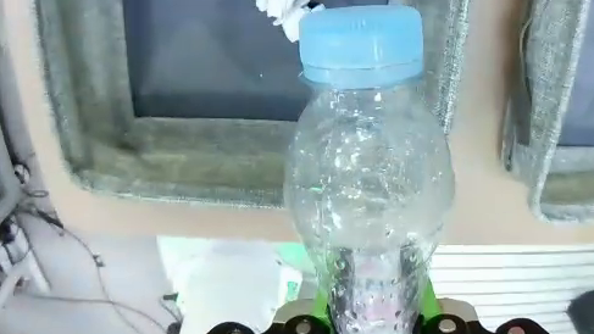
Sanity check: how long is the blue cap really? (Unit: mm) No need to be exact. Digits only.
Answer:
29
Camera-to-bottle range? (Unit: mm) No need to be exact. Digits only.
Answer:
95
